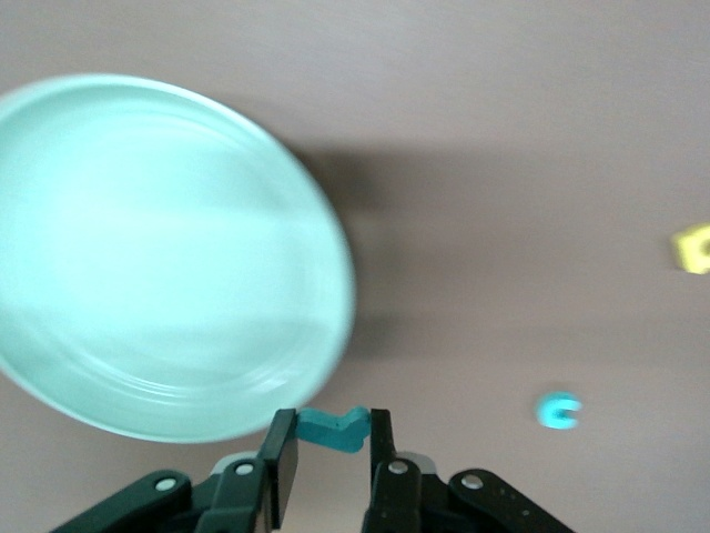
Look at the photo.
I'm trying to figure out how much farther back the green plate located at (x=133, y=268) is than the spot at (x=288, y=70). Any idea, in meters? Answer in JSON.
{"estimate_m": 0.031}
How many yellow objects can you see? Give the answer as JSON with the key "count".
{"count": 1}
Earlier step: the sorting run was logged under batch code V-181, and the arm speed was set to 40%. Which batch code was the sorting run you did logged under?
The sorting run was logged under batch code V-181.
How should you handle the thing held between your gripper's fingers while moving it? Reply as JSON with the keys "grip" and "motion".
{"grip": "firm enough to stop it slipping, without crushing it", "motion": "slow and steady"}
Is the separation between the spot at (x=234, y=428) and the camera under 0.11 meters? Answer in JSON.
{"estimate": false}
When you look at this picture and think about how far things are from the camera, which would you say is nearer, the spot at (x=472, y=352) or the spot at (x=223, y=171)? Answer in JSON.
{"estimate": "spot at (x=223, y=171)"}
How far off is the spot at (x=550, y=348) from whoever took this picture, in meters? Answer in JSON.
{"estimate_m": 0.263}
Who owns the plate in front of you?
I can't tell who owns the plate from a photo.
